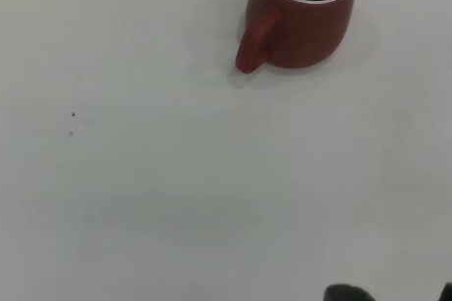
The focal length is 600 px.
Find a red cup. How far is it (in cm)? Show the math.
Location: (300, 11)
Edge pixels: (247, 1), (349, 23)
Span in the image = sqrt((349 - 247)**2 + (23 - 1)**2) = 104 px
Real span ~ 9.1 cm
Distance = focal length * real span / span in the image = 600 * 9.1 / 104 = 52.5 cm
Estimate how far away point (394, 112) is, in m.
0.539
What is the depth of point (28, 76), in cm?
55.7
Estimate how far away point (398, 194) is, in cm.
50.4
